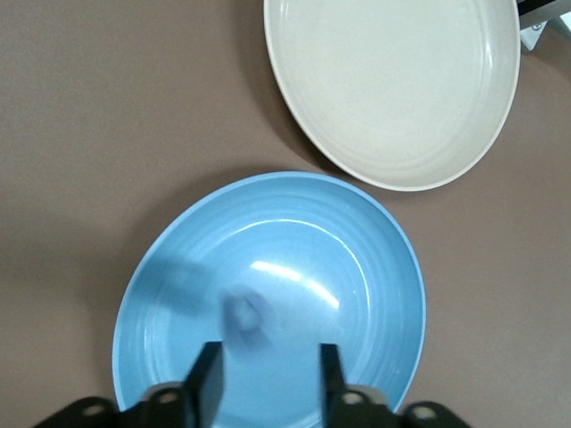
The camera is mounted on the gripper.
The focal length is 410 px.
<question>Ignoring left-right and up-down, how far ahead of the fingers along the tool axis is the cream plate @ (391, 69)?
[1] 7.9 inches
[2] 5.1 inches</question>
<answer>[2] 5.1 inches</answer>
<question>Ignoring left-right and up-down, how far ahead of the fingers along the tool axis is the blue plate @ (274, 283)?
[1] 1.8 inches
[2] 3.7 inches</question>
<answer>[2] 3.7 inches</answer>
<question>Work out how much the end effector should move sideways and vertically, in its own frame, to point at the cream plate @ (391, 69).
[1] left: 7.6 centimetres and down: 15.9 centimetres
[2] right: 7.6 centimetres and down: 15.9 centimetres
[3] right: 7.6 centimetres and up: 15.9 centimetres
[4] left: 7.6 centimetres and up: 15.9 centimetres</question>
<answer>[3] right: 7.6 centimetres and up: 15.9 centimetres</answer>
